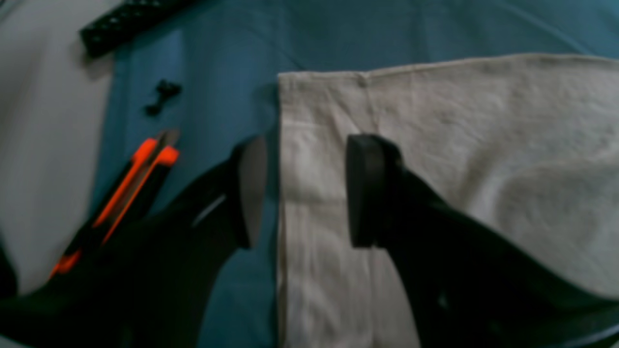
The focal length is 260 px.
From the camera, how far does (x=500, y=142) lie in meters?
0.206

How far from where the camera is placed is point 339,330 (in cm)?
18.3

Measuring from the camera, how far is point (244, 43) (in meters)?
0.256

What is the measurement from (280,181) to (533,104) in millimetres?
215

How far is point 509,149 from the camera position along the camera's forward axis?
8.02 inches

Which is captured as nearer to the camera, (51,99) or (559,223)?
(559,223)

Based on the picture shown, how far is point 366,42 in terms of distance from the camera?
243 millimetres

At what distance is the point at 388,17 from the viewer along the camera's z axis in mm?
247

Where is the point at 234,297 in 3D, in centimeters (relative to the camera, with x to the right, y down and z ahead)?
(-6.1, 9.2, 19.9)

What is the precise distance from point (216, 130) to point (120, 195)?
96 mm

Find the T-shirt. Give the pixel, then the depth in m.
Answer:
[460, 168], 0.204 m

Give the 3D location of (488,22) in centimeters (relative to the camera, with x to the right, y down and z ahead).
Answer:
(15.7, -14.0, 23.5)

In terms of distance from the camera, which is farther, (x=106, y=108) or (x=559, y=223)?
(x=106, y=108)

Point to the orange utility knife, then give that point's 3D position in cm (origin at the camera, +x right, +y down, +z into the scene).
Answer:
(131, 193), at (-15.3, 1.4, 21.8)

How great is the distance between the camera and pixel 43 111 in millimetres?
262

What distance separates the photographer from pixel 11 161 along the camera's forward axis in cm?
24.9

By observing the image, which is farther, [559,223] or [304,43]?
[304,43]

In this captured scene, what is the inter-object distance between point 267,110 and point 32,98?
0.835 ft

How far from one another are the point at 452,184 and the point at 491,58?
4.74 inches
